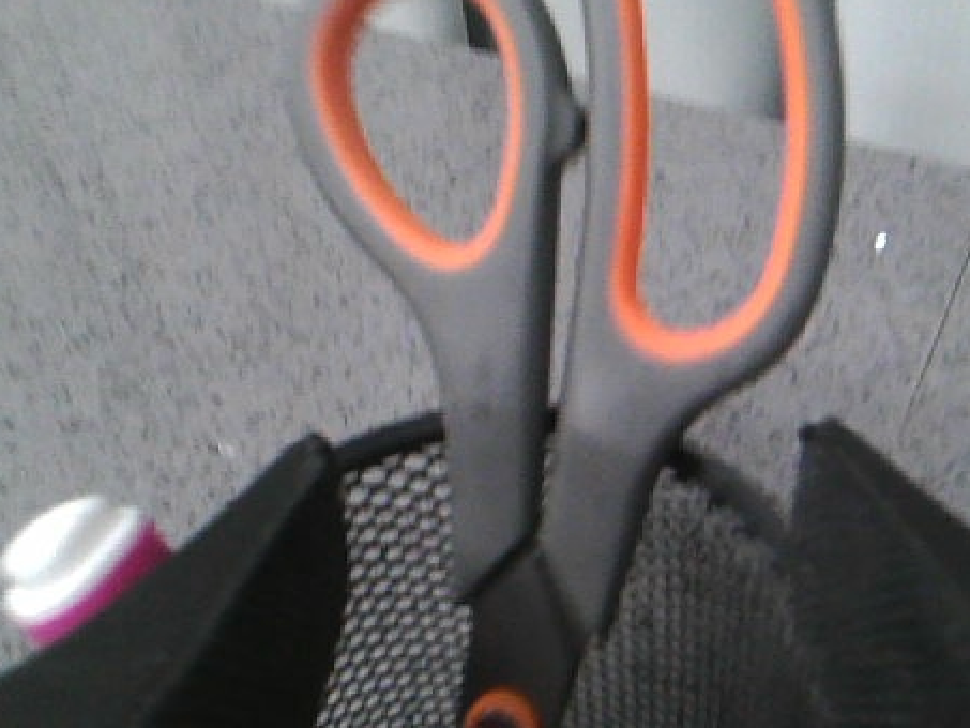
Prompt: how far sideways is the scissors handle at <478, 292> from the tool tip
Response: 0.013 meters left, more or less.

Prompt: Report the depth value at the scissors handle at <478, 292>.
Response: The depth is 0.132 meters.

